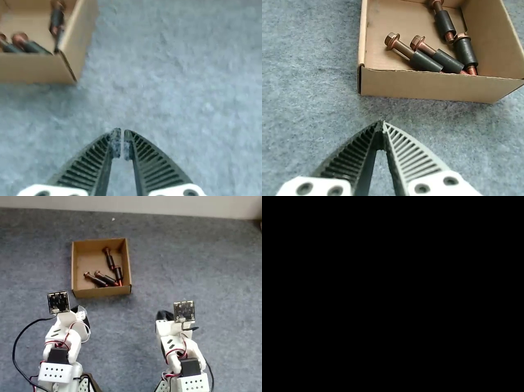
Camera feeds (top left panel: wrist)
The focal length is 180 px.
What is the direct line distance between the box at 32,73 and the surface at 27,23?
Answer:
~12.3cm
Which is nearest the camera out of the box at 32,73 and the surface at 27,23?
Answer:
the box at 32,73
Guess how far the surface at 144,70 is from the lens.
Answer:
~22.4cm
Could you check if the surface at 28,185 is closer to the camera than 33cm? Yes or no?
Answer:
yes
